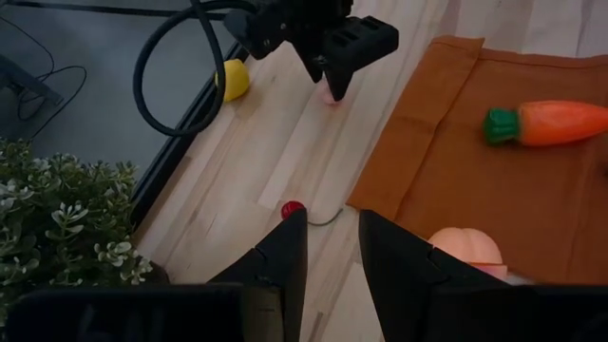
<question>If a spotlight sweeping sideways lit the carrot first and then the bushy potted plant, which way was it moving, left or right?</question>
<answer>left</answer>
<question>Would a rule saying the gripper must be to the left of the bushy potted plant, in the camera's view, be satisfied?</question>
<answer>no</answer>
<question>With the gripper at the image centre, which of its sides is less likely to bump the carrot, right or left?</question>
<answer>left</answer>
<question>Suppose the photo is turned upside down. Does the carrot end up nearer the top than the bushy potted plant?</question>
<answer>no</answer>
